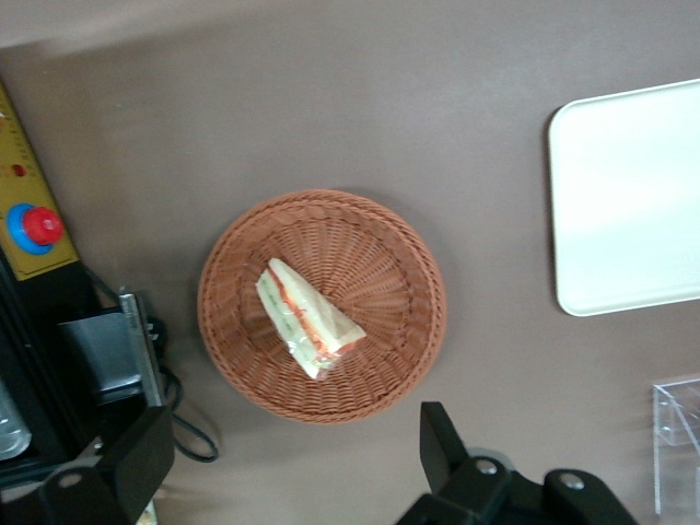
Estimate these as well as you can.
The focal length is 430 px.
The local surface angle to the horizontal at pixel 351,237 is 7°.
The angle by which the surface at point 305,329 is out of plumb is 45°.
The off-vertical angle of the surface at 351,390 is 41°.
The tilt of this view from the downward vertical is 14°.
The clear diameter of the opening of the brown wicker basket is 27 cm.
